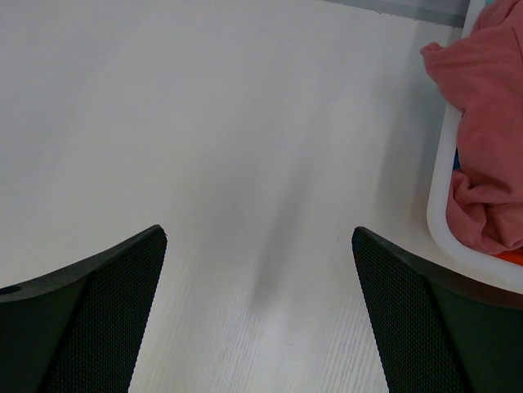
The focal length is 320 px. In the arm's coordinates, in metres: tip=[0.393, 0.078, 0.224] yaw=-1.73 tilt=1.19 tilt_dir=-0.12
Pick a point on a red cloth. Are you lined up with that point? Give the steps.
Red cloth: at (476, 73)
Spot straight below the gripper: (278, 271)
Gap right in the picture ~ 0.157 m
Gap up in the picture ~ 0.133 m
Picture right, in the arm's axes = (cos(yaw), sin(yaw)) = (cos(-1.73), sin(-1.73)) = (-0.159, -0.987)
Picture up, in the arm's axes = (-sin(yaw), cos(yaw)) = (0.987, -0.159)
Move = gap right * picture right + gap up * picture up = 0.157 * (-0.159, -0.987) + 0.133 * (0.987, -0.159) = (0.106, -0.176) m
New position = tip + move = (0.393, 0.078) + (0.106, -0.176) = (0.499, -0.098) m
Distance to move = sqrt(0.106**2 + (-0.176)**2) = 0.205 m
Lined up (within 0.02 m)? 0.205 >= 0.02, so no
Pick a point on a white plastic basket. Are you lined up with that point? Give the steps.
White plastic basket: at (475, 262)
Spot straight below the gripper: (278, 271)
Gap right in the picture ~ 0.150 m
Gap up in the picture ~ -0.003 m
Picture right, in the arm's axes = (cos(yaw), sin(yaw)) = (cos(-1.73), sin(-1.73)) = (-0.159, -0.987)
Picture up, in the arm's axes = (-sin(yaw), cos(yaw)) = (0.987, -0.159)
Move = gap right * picture right + gap up * picture up = 0.150 * (-0.159, -0.987) + (-0.003) * (0.987, -0.159) = (-0.027, -0.148) m
New position = tip + move = (0.393, 0.078) + (-0.027, -0.148) = (0.366, -0.070) m
Distance to move = sqrt((-0.027)**2 + (-0.148)**2) = 0.150 m
Lined up (within 0.02 m)? 0.150 >= 0.02, so no
